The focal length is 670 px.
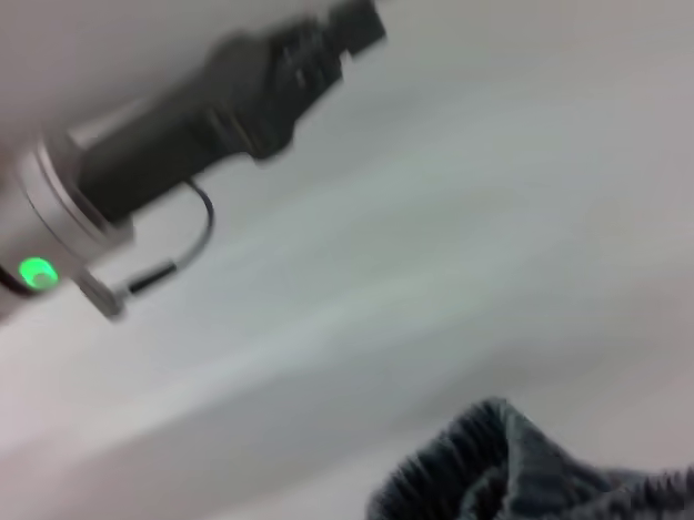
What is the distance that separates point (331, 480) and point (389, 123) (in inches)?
10.38

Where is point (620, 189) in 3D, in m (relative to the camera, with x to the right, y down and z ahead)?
(0.156, -0.041, 0.385)

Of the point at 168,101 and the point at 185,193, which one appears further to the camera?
the point at 185,193

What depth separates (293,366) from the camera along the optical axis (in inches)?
14.69

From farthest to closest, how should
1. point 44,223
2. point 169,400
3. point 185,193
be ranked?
1. point 185,193
2. point 169,400
3. point 44,223

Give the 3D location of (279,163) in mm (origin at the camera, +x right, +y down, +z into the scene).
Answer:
(-50, -71, 492)

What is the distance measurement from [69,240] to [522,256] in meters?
0.23

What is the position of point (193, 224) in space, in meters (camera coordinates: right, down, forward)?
(-0.108, -0.025, 0.475)

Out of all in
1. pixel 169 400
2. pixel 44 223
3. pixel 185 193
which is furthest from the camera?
pixel 185 193

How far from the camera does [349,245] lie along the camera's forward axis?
0.42 m

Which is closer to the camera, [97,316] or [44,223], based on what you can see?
[44,223]

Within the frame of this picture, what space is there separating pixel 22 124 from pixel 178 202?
20.7 cm

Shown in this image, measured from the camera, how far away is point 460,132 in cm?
45.7

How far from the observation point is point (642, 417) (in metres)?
0.30

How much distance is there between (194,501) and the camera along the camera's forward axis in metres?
0.34

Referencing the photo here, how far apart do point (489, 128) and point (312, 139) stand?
0.425 feet

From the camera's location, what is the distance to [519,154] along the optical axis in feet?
1.40

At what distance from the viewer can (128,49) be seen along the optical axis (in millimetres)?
578

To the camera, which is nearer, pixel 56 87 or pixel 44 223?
pixel 44 223

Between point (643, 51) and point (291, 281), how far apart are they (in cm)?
28.2

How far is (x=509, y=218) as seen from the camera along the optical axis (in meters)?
0.40

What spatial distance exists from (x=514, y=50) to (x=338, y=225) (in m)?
0.20

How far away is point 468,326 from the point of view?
355 mm
